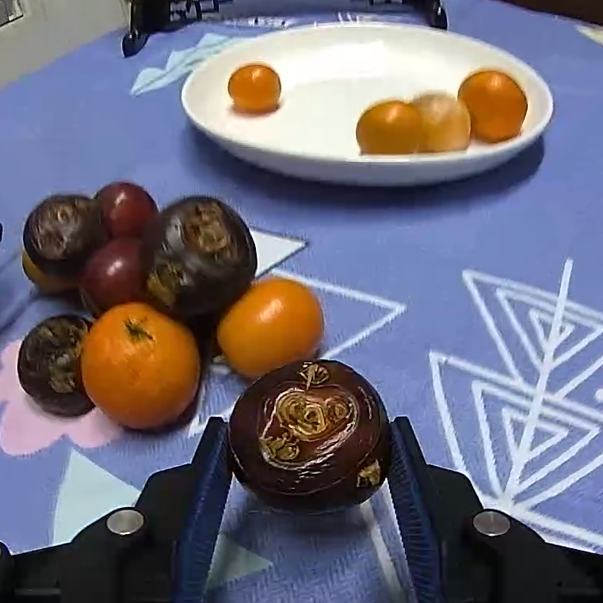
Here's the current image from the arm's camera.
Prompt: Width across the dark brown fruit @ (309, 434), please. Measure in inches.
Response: 1.5 in.

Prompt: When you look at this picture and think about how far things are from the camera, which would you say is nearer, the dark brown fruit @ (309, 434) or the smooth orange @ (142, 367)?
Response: The dark brown fruit.

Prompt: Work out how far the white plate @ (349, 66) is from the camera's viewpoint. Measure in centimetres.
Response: 38.2 cm.

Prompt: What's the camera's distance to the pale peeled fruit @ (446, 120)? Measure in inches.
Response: 10.2 in.

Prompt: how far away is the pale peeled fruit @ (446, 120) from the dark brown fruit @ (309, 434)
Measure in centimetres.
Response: 21.8 cm.

